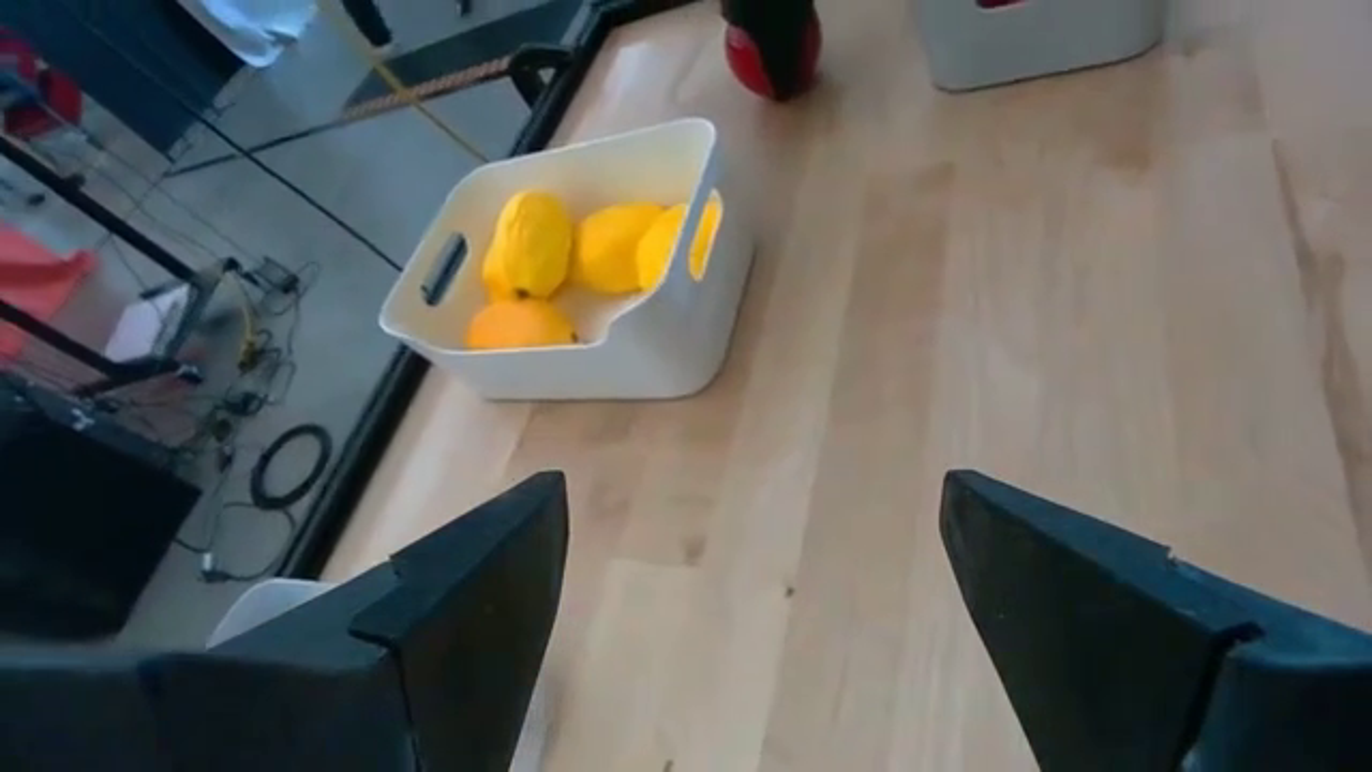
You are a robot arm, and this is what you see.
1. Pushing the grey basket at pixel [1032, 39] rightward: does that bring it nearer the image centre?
No
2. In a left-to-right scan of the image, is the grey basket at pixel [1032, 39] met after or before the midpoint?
After
